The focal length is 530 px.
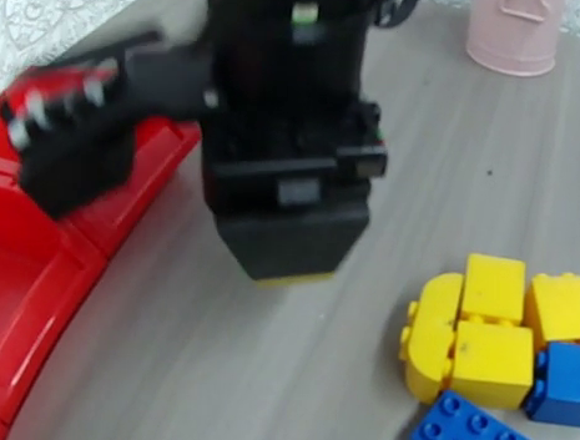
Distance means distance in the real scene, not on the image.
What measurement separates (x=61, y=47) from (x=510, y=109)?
0.550 m

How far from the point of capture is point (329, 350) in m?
0.278

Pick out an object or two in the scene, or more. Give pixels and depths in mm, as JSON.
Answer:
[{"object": "square blue brick", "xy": [574, 383], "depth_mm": 210}, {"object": "pink cup", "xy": [518, 8], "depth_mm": 395}]

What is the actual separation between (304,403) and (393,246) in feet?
0.380

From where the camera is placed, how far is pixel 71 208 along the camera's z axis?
20.2 centimetres

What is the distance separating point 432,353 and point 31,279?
27.2 cm

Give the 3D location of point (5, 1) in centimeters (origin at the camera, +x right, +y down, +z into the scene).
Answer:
(-35.0, -26.1, 50.6)

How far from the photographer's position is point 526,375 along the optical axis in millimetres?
218

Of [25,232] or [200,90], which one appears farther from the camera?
[25,232]

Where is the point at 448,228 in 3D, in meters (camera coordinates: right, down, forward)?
(0.101, 0.005, 0.326)

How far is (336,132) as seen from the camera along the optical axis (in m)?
0.181

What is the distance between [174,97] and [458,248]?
0.206m

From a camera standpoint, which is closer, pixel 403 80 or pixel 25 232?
pixel 25 232

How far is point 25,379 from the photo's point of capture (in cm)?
25.4

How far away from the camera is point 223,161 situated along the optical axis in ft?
0.557

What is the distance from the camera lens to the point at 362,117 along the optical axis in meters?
0.184

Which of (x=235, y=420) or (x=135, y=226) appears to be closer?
(x=235, y=420)

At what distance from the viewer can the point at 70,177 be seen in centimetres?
19.1
